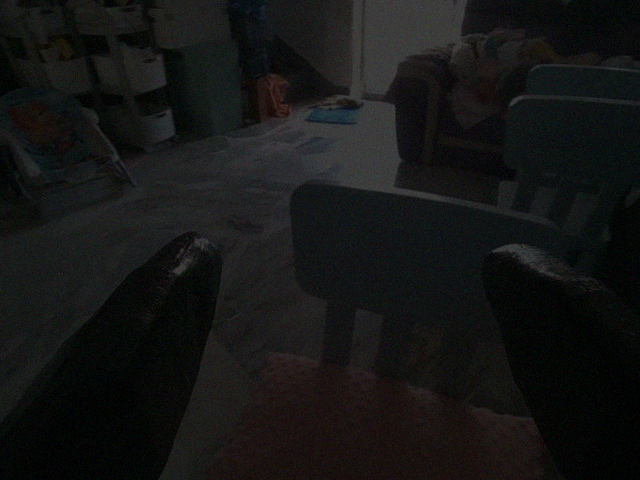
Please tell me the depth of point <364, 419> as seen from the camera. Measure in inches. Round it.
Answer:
22 inches
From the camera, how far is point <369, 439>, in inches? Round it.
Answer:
21 inches
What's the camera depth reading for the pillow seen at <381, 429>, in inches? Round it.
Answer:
22 inches
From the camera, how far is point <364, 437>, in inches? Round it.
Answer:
21 inches
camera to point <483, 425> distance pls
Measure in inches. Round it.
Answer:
22 inches
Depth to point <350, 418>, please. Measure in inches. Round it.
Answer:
22 inches
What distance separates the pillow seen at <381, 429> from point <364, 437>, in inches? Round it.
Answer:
1 inch
